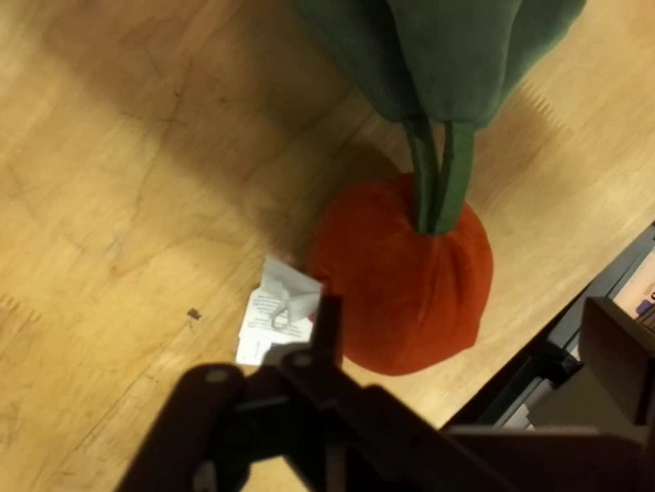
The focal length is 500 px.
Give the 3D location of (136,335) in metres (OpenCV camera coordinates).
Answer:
(-0.089, 0.042, 0.244)

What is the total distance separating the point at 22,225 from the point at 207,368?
0.151 m

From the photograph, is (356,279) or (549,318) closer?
(356,279)

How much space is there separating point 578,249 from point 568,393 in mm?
504

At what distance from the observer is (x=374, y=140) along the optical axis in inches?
8.69

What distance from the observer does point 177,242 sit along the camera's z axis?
0.753 ft

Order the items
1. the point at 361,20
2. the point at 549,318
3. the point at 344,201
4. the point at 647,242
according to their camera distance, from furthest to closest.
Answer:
the point at 647,242, the point at 549,318, the point at 344,201, the point at 361,20

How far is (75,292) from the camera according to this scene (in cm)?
23.3

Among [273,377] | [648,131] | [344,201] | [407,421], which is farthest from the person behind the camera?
[648,131]

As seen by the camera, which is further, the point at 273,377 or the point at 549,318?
the point at 549,318

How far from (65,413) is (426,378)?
18.1 cm

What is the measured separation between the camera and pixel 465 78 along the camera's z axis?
0.150 metres

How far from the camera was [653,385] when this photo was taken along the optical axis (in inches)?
4.64

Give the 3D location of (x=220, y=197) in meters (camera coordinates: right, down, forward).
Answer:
(-0.046, -0.021, 0.224)

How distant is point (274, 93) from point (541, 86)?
0.118 metres

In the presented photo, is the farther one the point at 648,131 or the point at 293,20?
the point at 648,131

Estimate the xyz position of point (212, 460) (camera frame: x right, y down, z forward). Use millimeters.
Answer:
(-20, 38, 90)

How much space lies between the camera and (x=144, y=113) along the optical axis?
0.685 feet

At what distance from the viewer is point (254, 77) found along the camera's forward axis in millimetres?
207

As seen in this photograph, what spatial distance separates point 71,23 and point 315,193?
0.365 ft

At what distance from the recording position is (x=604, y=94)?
0.729 ft

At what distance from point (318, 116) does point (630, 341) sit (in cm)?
14.6

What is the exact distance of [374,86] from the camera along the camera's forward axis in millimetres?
177
